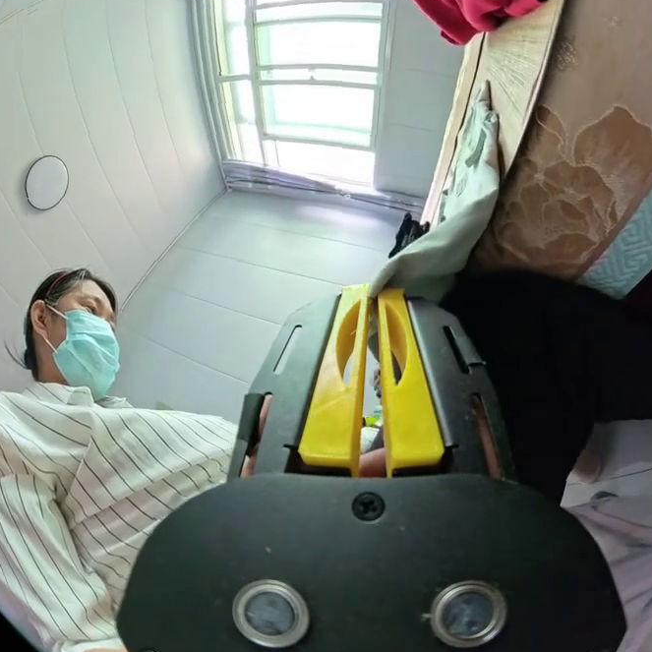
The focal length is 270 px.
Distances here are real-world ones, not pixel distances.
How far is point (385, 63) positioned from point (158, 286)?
144.78 inches

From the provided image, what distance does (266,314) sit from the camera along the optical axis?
9.558 feet

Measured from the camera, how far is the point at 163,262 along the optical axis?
11.117 feet

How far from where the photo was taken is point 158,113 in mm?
2325

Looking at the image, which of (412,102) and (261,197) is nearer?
(412,102)

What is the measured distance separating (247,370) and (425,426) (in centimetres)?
272.3

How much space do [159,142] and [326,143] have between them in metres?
2.15

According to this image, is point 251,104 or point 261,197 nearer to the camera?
point 251,104

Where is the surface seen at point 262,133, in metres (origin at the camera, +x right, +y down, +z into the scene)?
(-0.987, -2.601, 3.165)

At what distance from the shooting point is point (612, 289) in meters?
0.28

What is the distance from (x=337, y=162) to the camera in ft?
10.77

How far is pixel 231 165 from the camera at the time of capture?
368.7 centimetres

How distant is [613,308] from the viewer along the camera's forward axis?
0.28 m

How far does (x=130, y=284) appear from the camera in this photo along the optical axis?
3.04 metres

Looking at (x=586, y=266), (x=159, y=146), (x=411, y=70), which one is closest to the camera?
(x=586, y=266)

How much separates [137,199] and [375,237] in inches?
118.57

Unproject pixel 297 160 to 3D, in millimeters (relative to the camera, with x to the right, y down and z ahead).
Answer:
(-482, -2331, 3469)

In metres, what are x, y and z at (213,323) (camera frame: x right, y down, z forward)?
(-1.232, -0.019, 2.895)

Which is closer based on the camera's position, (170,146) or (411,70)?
(411,70)

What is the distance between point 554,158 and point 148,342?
3.49 meters

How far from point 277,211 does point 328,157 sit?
104.2 cm

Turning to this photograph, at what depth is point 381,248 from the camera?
3194 millimetres

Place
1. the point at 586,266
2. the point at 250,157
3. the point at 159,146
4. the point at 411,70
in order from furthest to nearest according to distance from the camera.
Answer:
the point at 250,157 > the point at 159,146 > the point at 411,70 > the point at 586,266
